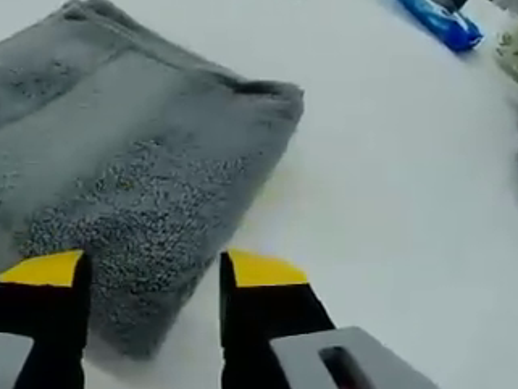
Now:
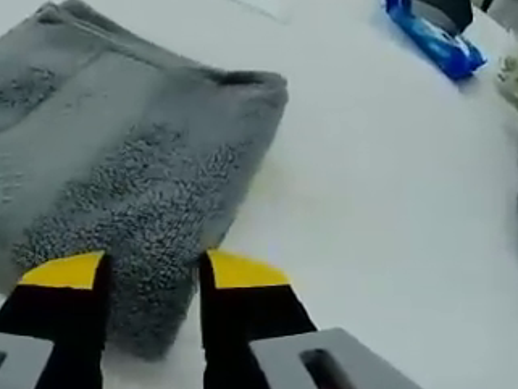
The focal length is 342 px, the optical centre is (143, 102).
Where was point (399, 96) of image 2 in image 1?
[403, 61]
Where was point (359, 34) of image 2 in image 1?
[365, 10]
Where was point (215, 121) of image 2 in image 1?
moved
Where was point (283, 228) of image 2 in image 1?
[312, 158]
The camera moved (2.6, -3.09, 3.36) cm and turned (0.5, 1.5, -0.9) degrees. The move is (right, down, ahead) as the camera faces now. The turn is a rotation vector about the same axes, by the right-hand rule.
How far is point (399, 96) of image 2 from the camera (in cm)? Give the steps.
Match in image 1: (403, 61)
Lens distortion: too large to triangulate
Depth ~ 26.0 cm
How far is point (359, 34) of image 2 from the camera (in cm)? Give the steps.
Match in image 1: (365, 10)
Lens distortion: too large to triangulate
Depth ~ 32.6 cm
